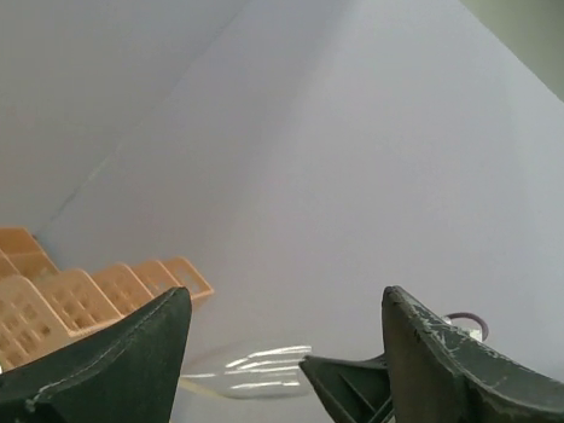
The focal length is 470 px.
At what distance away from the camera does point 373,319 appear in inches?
33.22

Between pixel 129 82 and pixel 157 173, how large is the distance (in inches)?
7.23

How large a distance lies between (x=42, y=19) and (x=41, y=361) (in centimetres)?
68.8

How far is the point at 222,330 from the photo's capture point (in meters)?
0.911

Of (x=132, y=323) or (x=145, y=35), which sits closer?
(x=132, y=323)

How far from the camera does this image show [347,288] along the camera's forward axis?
857 mm

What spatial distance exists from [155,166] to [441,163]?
1.825 ft

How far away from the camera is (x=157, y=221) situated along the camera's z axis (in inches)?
37.63

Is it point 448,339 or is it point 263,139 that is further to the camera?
point 263,139

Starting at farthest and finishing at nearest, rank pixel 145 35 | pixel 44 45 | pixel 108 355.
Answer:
pixel 145 35
pixel 44 45
pixel 108 355

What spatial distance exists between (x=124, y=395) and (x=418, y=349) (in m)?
0.061

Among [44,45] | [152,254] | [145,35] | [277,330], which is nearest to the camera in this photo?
[44,45]

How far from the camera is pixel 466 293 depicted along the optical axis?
80.7 cm

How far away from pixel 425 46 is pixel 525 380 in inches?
33.78

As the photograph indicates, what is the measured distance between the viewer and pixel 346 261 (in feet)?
2.820

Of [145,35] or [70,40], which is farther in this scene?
[145,35]

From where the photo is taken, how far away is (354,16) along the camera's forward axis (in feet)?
2.859

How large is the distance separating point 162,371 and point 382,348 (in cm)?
78.0

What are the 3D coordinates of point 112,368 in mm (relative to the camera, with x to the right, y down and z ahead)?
(-31, 29, 88)

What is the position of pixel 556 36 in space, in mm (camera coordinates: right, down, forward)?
(1194, -761, 1966)

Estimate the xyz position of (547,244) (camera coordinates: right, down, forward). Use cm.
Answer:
(45.8, 5.7, 77.7)

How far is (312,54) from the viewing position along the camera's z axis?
88.9 centimetres

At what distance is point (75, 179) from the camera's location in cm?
97.3
